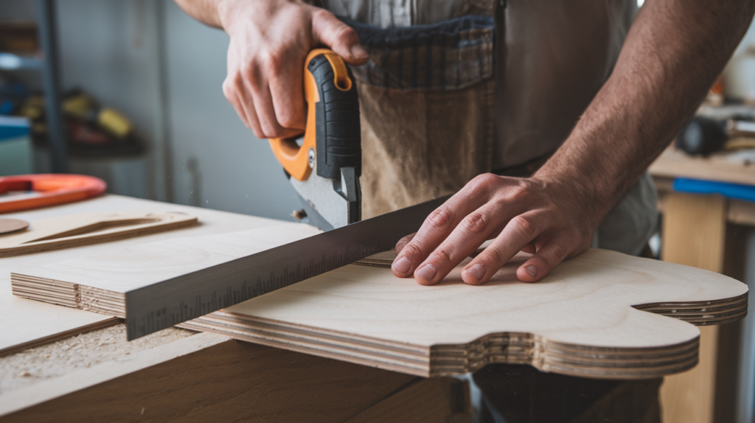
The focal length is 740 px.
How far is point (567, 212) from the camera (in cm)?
70.0
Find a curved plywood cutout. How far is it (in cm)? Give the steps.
Location: (496, 317)
Edge pixels: (186, 324), (745, 313)
Size in pixels = sqrt((745 - 186)**2 + (324 - 313)**2) = 559 px
Physical size ~ 42.5 cm
Depth = focal length * physical size / size in pixels = 740 * 42.5 / 559 = 56.3 cm
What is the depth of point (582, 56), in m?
0.94
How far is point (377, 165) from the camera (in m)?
1.01
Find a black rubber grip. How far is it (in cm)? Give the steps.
Location: (335, 123)
Edge pixels: (321, 55), (340, 177)
Size in pixels = sqrt((340 - 321)**2 + (177 - 55)**2) = 123 px
Physical size ~ 12.6 cm
Depth = focal length * physical size / size in pixels = 740 * 12.6 / 123 = 75.8 cm
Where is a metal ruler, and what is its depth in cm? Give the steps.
Location: (265, 271)
Edge pixels: (127, 319), (447, 197)
Size in pixels = sqrt((447 - 127)**2 + (319 - 197)**2) = 342 px
Physical size ~ 27.6 cm
Depth = focal length * physical size / size in pixels = 740 * 27.6 / 342 = 59.7 cm
